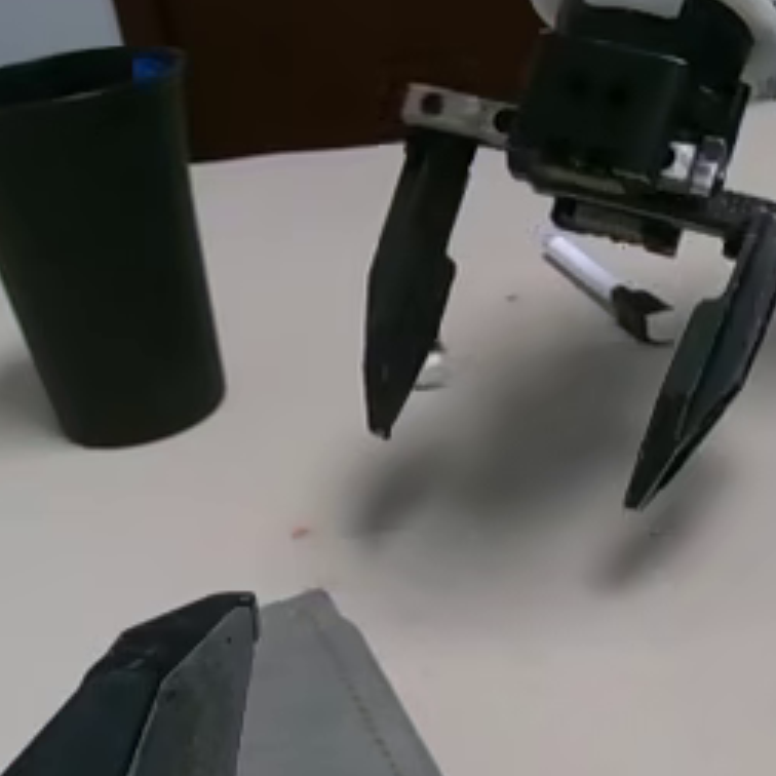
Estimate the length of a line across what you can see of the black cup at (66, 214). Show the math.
True size ≈ 13.1 cm
Opposite edges: (46, 59), (97, 443)
Apparent size = √((97 − 46)² + (443 − 59)²) = 387 px
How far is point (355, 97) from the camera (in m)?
2.21
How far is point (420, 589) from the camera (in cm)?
31.3
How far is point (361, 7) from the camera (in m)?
2.13
